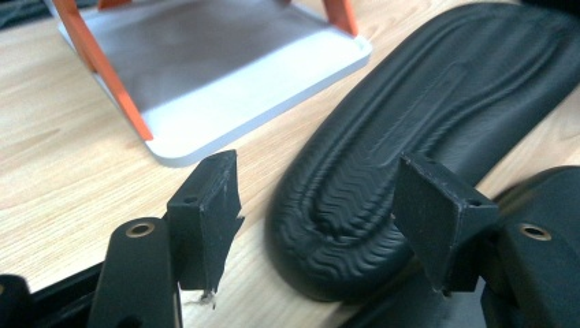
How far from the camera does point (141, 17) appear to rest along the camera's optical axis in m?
0.34

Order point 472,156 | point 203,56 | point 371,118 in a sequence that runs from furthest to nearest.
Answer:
point 203,56 > point 371,118 > point 472,156

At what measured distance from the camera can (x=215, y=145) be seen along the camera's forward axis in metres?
0.23

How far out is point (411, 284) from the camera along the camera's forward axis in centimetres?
14.2

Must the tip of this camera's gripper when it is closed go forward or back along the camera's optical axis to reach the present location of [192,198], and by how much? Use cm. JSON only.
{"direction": "back", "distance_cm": 3.8}

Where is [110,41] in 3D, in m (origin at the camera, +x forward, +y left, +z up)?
(0.307, 0.188, 0.128)

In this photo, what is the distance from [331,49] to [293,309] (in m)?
0.25

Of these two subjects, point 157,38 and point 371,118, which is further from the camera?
point 157,38

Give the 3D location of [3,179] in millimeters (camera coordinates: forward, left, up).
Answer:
(212, 206, -11)

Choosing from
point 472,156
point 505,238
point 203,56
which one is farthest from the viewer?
point 203,56

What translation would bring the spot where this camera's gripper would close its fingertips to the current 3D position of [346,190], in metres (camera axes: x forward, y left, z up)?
(0.059, -0.023, -0.008)

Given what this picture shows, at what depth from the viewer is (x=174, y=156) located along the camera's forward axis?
0.22 m

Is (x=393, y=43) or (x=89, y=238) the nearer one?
(x=89, y=238)

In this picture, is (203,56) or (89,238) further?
(203,56)

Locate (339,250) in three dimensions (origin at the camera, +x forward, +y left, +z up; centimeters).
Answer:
(15.6, -2.6, -4.6)

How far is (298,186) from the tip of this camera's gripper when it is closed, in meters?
0.07

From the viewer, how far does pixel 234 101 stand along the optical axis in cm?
25.6

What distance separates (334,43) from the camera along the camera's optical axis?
31.4cm

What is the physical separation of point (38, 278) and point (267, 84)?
213mm

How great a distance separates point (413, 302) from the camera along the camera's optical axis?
0.14m

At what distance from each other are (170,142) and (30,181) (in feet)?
0.33

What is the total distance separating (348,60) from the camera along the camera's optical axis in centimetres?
29.6

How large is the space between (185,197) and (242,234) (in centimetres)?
12.2

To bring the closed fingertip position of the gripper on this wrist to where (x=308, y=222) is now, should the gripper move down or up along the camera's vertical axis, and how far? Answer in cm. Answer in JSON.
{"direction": "down", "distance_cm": 2.5}

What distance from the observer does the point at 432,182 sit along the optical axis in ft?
0.27

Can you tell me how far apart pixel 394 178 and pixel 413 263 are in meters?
0.05

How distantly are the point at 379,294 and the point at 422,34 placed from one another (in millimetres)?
190
